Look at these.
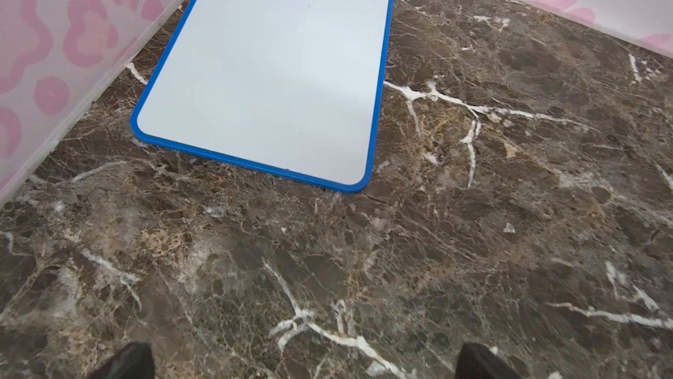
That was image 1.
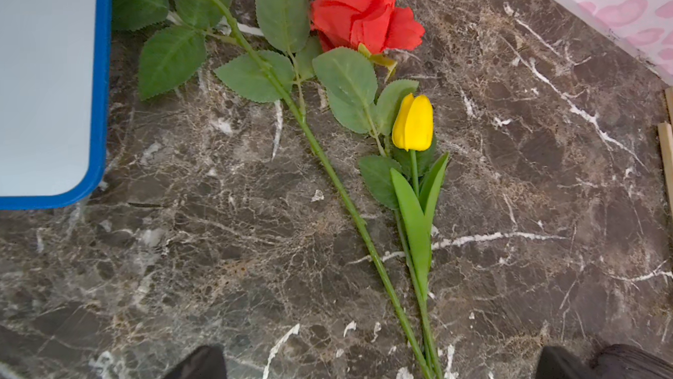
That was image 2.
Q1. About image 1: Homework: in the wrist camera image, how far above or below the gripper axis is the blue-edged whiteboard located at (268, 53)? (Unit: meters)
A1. Up 0.045 m

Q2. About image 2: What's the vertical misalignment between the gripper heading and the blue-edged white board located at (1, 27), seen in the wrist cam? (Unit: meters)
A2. Up 0.073 m

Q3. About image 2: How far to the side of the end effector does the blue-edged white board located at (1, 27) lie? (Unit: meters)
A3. Left 0.183 m

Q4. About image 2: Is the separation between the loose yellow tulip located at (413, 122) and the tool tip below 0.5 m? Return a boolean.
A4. True

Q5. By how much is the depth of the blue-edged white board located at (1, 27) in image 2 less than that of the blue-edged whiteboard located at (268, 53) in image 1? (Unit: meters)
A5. 0.159 m

